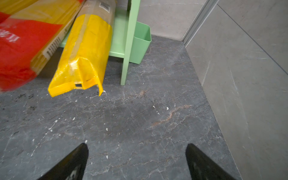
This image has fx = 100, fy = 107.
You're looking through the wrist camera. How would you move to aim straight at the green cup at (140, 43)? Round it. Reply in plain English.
Roughly 0 centimetres to the right and 7 centimetres up.

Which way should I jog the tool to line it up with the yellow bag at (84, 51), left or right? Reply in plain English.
Going by the photo, left.

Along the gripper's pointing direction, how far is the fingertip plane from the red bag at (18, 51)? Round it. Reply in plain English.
About 8 centimetres along the axis.

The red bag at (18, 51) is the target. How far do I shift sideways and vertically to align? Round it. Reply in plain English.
I'd say 16 centimetres to the left and 7 centimetres up.

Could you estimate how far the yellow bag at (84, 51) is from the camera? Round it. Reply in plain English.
Close to 14 centimetres.

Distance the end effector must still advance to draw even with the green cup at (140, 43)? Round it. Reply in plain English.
Estimated 28 centimetres.

